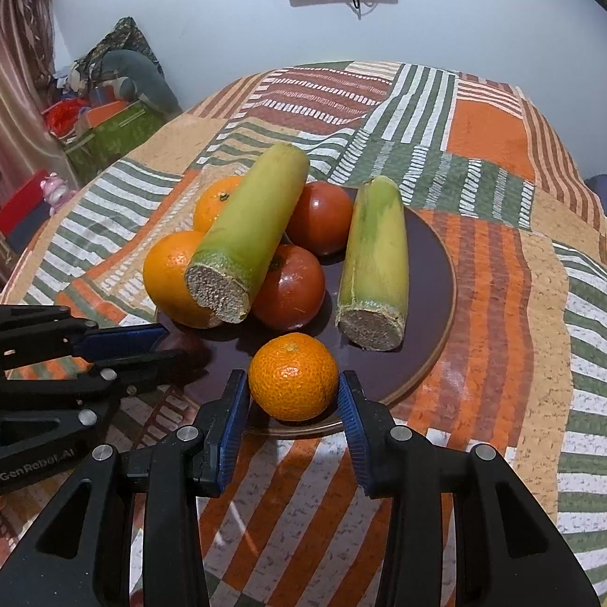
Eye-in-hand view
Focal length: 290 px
Input: Check whether the mandarin measures more than 0.57 inches from side to side.
Output: yes
Input: What's the distance to the plate from the camera position in inches?
Output: approximately 5.6 inches
Input: depth of the mandarin
(Unit: inches)
Output: approximately 4.2 inches
Input: How far is the striped cloth from where the picture was taken in inches?
Output: approximately 5.4 inches
